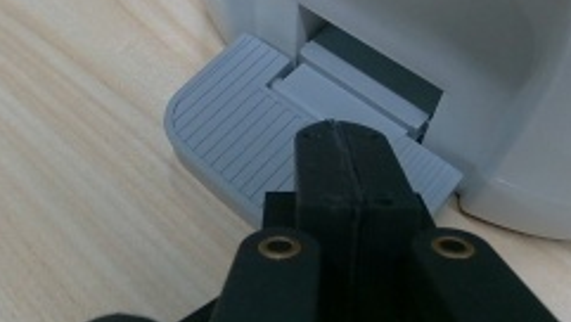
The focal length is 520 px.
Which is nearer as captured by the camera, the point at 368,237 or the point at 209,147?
the point at 368,237

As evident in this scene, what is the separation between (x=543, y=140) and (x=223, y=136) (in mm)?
68

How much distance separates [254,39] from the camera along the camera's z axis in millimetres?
136

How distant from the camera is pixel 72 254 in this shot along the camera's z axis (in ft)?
0.39

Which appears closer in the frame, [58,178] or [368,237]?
[368,237]

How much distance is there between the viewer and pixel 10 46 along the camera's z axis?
154mm

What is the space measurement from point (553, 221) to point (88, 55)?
0.13 meters

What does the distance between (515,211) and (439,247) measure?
2.14 inches

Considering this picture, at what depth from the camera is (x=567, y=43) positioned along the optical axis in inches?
2.95

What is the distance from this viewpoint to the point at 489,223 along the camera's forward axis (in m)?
0.12

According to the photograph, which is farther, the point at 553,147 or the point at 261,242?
the point at 553,147

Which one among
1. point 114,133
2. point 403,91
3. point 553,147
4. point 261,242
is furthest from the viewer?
point 114,133

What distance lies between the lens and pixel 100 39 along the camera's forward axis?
0.16 metres

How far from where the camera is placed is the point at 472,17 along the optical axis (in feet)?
0.28

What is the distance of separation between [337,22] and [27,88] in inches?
3.61

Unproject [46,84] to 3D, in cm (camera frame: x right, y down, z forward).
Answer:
(-6.8, -2.2, 14.6)

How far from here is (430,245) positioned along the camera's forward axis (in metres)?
0.07

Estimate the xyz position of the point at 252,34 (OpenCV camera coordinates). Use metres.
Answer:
(-0.009, -0.034, 0.138)

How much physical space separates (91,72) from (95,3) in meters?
0.03

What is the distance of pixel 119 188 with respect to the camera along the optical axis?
128 millimetres

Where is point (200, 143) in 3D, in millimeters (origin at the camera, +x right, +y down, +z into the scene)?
(-20, -4, 122)

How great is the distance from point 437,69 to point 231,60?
2.19 inches

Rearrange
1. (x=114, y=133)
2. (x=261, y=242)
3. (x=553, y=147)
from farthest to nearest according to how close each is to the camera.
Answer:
(x=114, y=133) → (x=553, y=147) → (x=261, y=242)
